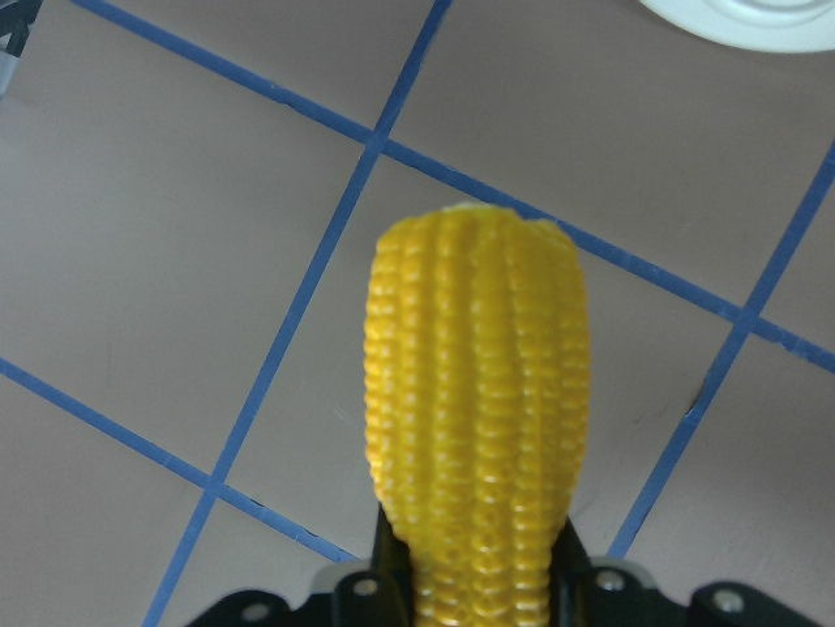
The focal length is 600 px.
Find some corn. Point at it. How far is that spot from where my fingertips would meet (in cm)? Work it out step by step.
Where the fingertips would meet: pixel (467, 532), depth ≈ 16.0 cm
Corn: pixel (476, 336), depth ≈ 12.9 cm
Forward = object depth - fingertip depth = 12.9 - 16.0 = -3.1 cm
Right of the fingertips ≈ 0.0 cm
Down from the fingertips ≈ -5.3 cm
Distance = sqrt(forward^2 + right^2 + down^2) = sqrt((-3.1)^2 + 0.0^2 + (-5.3)^2) = 6.1 cm
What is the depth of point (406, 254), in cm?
13.6
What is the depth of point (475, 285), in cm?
13.0
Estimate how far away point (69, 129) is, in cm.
38.4
